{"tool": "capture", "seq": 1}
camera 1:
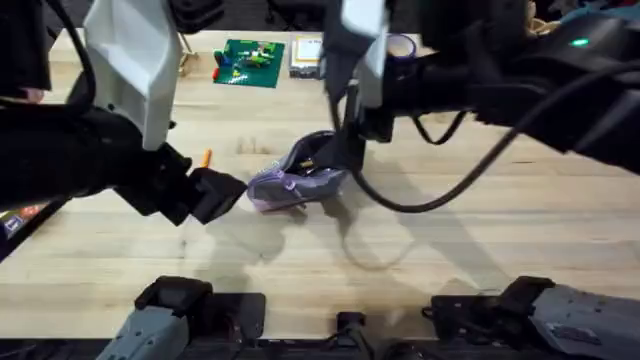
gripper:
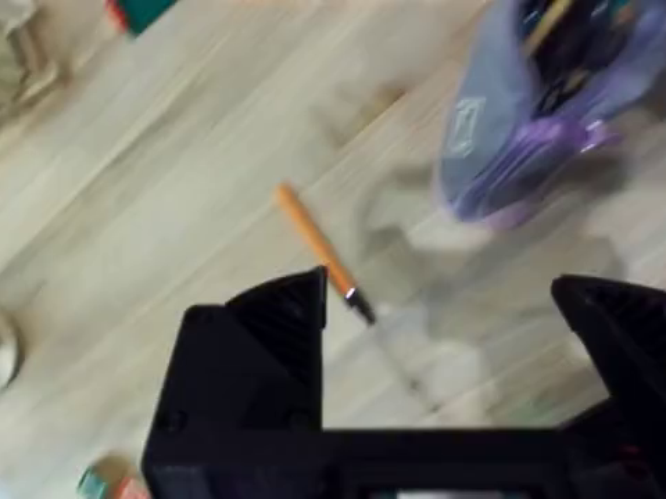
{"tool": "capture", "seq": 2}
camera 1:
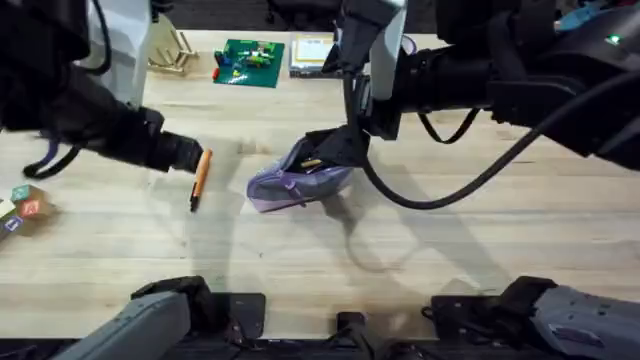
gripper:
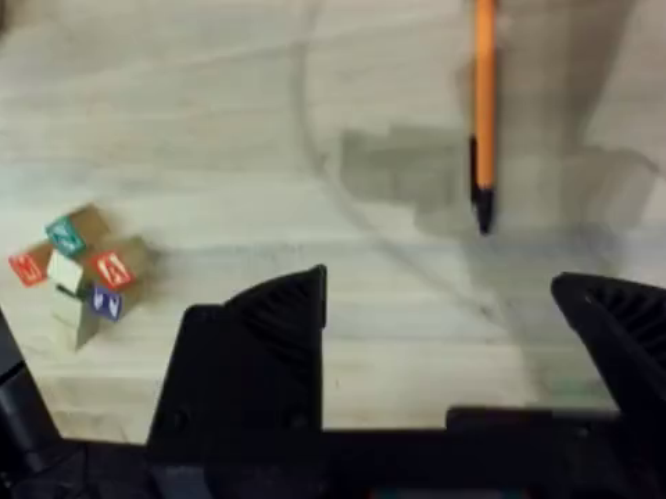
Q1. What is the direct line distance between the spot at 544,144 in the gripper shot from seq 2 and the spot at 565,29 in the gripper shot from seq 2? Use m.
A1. 0.067

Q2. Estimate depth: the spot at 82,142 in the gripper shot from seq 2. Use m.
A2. 0.415

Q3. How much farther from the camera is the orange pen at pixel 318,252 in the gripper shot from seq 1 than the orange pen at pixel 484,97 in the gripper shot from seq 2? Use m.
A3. 0.124

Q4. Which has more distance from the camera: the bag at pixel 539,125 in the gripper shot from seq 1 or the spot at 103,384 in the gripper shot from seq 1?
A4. spot at 103,384 in the gripper shot from seq 1

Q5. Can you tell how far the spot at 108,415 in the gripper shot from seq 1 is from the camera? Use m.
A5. 0.517

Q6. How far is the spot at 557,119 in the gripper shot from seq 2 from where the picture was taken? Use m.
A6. 0.316

